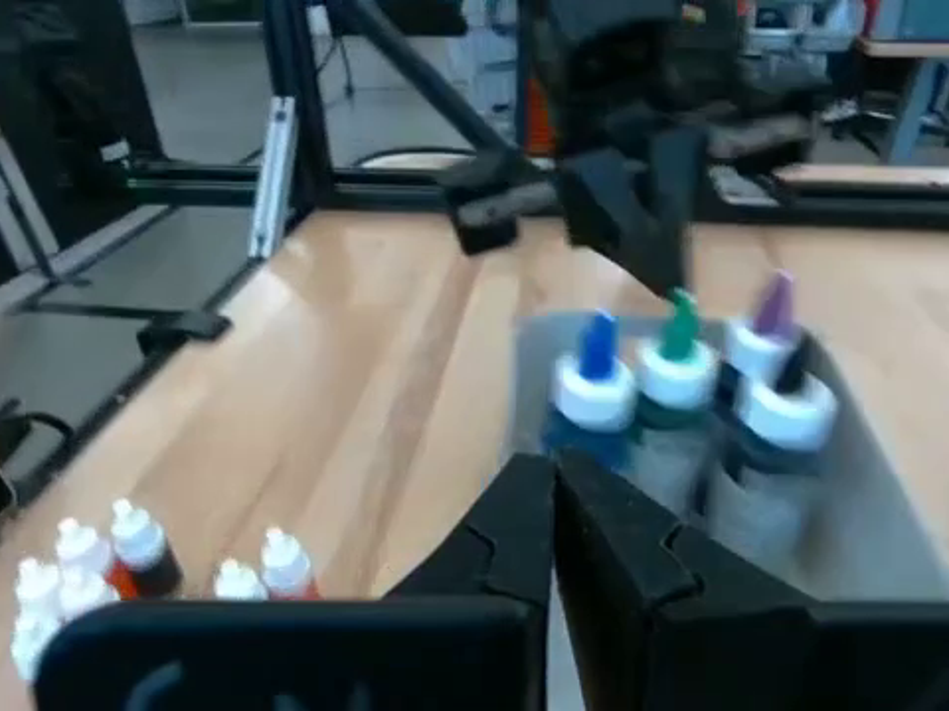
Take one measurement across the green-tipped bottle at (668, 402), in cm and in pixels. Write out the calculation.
Actual size ~ 2.7 cm
Endpoints: (638, 400), (711, 406)
Size in pixels = sqrt((711 - 638)**2 + (406 - 400)**2) = 73 px
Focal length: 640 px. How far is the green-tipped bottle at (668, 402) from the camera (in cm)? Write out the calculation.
Depth = focal length * actual size / size in pixels = 640 * 2.7 / 73 = 23.7 cm
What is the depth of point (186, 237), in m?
2.673
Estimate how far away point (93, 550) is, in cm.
24.3
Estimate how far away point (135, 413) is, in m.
0.378
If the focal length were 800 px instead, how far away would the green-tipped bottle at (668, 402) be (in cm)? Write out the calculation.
Depth = focal length * actual size / size in pixels = 800 * 2.7 / 73 = 29.6 cm
